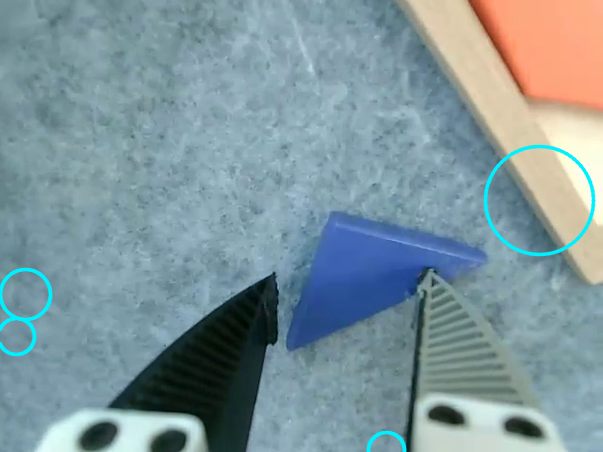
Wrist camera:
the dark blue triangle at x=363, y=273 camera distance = 5 inches.
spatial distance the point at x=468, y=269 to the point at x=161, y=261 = 4 inches.
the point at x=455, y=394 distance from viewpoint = 3 inches.
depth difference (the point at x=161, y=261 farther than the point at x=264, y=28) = 1 inch.
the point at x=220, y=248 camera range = 5 inches.
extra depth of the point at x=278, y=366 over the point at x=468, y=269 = 1 inch.
